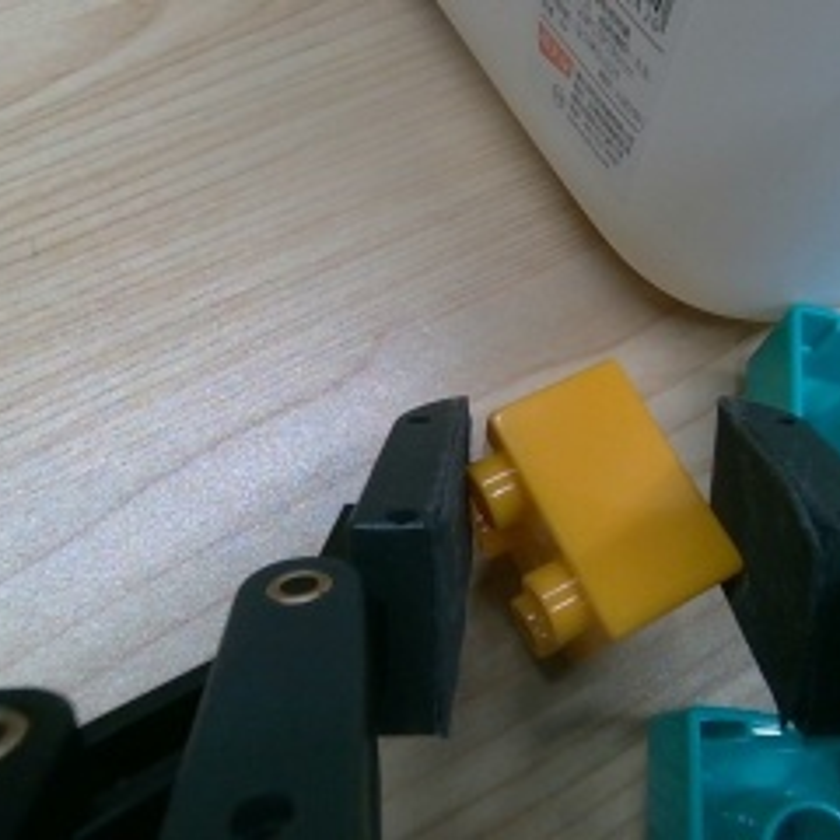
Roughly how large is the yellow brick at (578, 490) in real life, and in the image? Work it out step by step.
Physical size ~ 2.9 cm
Endpoints: (531, 396), (646, 625)
Size in the image = sqrt((646 - 531)**2 + (625 - 396)**2) = 256 px
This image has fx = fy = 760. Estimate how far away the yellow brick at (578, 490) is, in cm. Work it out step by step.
Depth = focal length * physical size / size in the image = 760 * 2.9 / 256 = 8.6 cm
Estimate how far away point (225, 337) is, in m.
0.128
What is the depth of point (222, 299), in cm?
13.1
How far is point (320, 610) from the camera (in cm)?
6.6
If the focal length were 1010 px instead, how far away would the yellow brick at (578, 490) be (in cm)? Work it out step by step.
Depth = focal length * physical size / size in the image = 1010 * 2.9 / 256 = 11.4 cm
